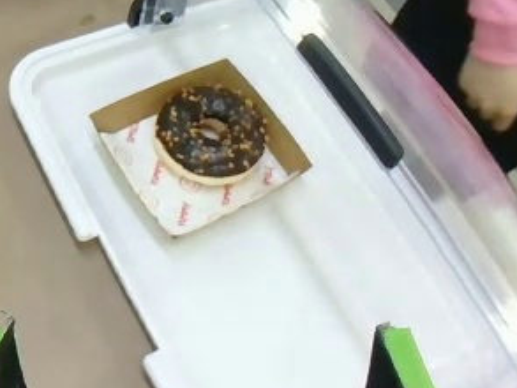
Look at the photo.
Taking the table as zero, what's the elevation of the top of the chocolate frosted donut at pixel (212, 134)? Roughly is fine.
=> 35 mm.
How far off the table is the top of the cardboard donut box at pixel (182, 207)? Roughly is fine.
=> 28 mm.
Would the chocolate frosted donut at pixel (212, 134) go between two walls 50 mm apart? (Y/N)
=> N.
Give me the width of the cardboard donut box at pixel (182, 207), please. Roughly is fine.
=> 140 mm.
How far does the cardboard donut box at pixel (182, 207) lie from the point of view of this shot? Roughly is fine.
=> 510 mm.
